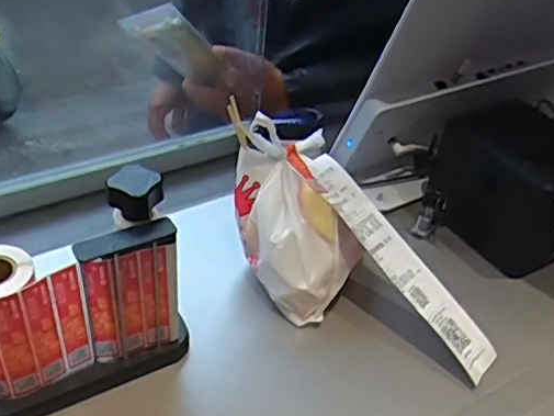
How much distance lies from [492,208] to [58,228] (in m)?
0.473

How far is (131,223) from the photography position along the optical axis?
50.8cm

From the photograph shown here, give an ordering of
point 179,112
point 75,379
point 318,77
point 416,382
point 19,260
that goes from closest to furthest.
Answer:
point 19,260, point 75,379, point 416,382, point 318,77, point 179,112

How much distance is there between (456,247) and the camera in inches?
28.55

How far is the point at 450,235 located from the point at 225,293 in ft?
0.887

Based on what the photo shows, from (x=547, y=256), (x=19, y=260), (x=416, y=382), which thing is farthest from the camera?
(x=547, y=256)

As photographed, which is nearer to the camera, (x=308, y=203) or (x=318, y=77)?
(x=308, y=203)

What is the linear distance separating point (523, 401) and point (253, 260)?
279mm

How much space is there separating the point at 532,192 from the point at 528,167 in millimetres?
26

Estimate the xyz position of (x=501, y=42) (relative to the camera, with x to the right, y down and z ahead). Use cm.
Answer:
(29.7, -21.9, 83.7)

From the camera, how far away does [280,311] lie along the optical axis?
2.030 feet

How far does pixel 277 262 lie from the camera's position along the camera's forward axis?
23.57 inches

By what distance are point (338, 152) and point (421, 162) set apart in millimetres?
120

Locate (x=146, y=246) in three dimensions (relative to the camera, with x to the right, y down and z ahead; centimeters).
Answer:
(-9.8, 2.9, 48.2)

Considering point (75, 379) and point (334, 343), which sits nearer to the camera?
point (75, 379)

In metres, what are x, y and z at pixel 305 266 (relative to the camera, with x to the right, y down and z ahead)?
(0.027, 0.054, 0.597)

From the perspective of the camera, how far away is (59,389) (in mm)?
522

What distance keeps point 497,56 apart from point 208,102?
0.410 m

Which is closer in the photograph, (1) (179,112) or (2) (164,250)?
(2) (164,250)

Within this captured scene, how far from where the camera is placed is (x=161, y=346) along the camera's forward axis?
55.8cm

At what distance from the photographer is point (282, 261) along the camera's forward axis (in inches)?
23.44

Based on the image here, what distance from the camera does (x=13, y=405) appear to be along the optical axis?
50.9 centimetres

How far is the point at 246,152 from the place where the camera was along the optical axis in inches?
24.71
